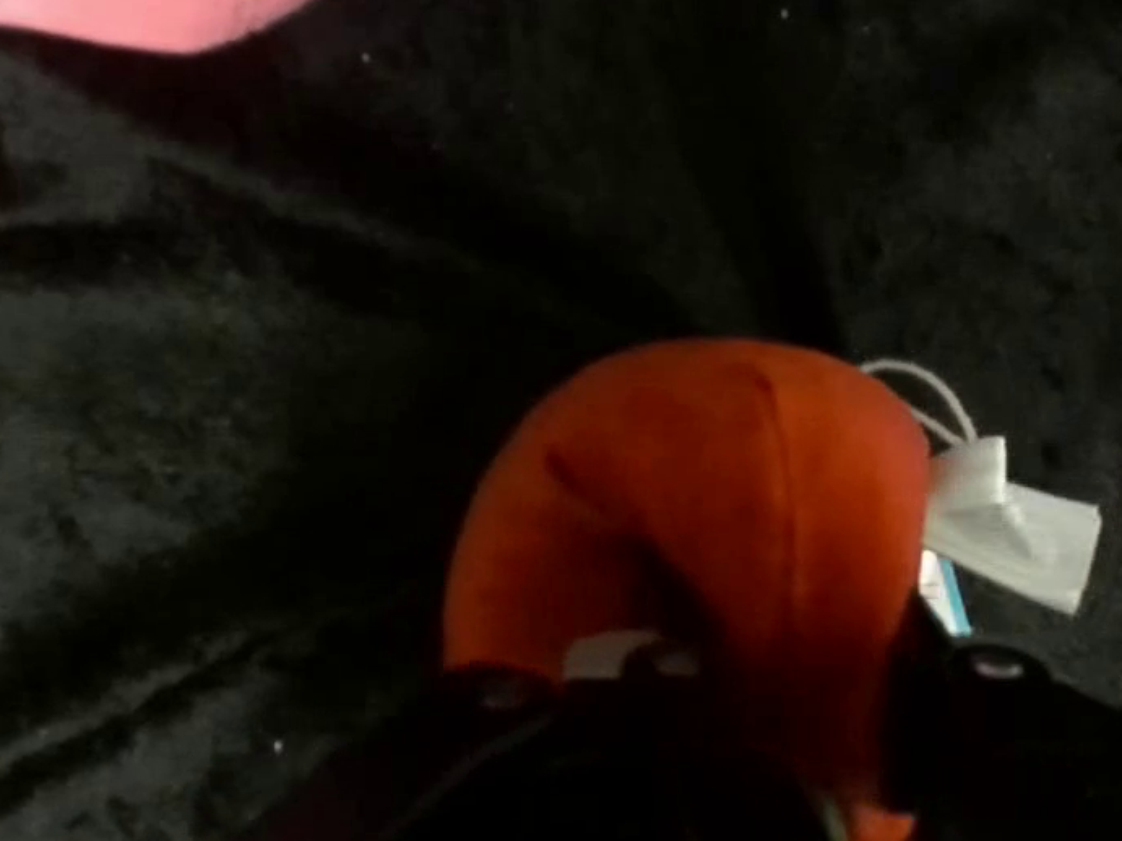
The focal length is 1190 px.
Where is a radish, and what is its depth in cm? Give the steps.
Pixel: (718, 491)
Opposite edges: (502, 449), (899, 627)
Size in pixels = sqrt((899 - 502)^2 + (627 - 449)^2) = 435 px
Real size ≈ 5.7 cm
Depth = focal length * real size / size in pixels = 1190 * 5.7 / 435 = 15.6 cm
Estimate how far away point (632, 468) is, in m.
0.15
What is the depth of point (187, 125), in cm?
17.7
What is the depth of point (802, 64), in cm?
19.1
